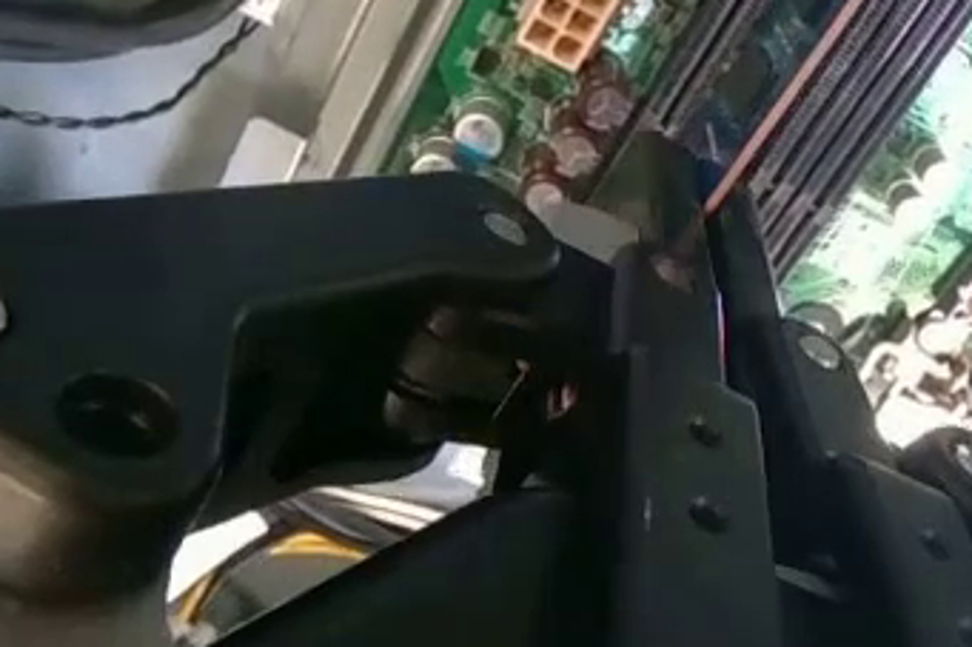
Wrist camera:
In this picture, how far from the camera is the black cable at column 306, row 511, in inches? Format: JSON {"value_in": 8.5}
